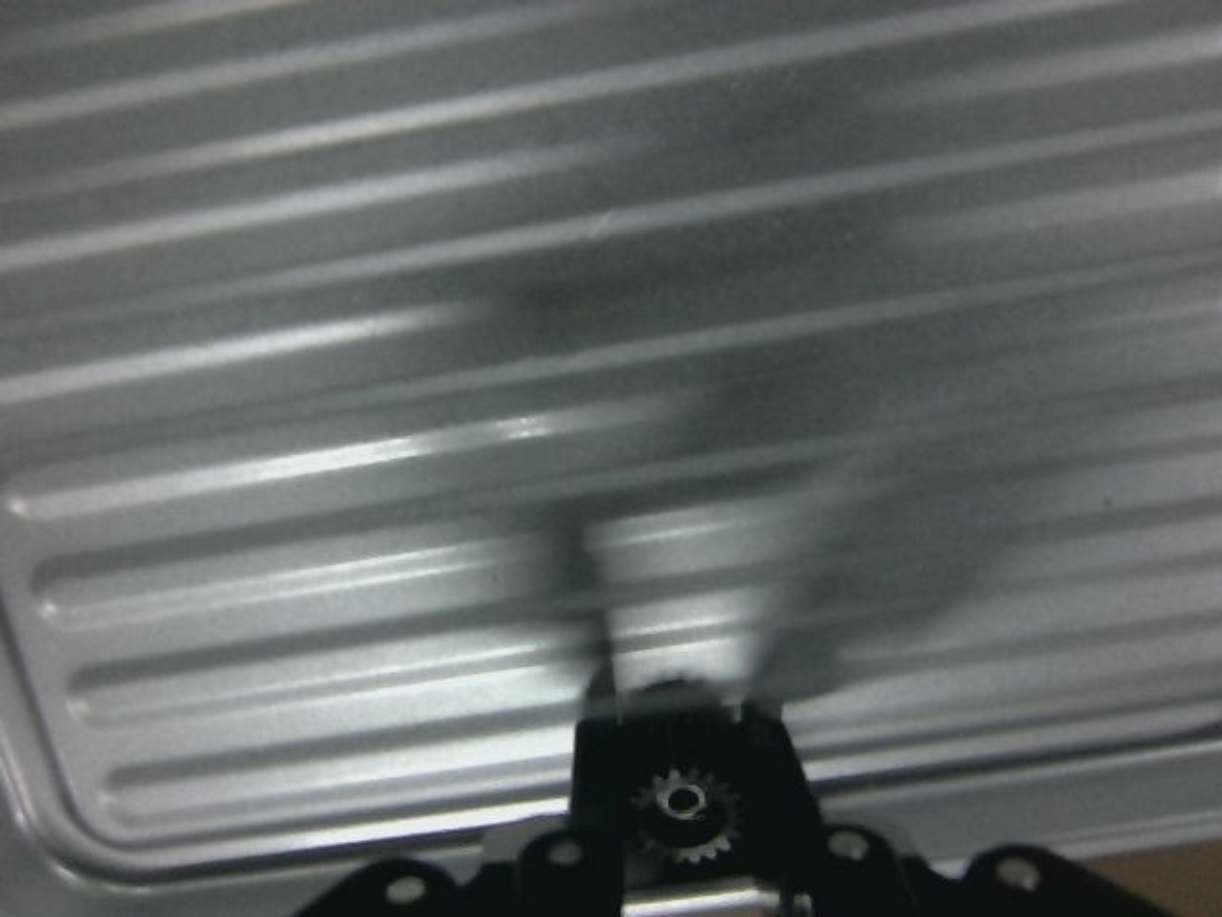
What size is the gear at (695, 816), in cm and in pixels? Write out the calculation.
Actual size ≈ 1.4 cm
Endpoints: (640, 816), (737, 816)
Size in pixels = 737 − 640 = 97 px
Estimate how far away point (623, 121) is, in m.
0.153
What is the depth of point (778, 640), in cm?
17.4
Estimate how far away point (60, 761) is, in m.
0.186
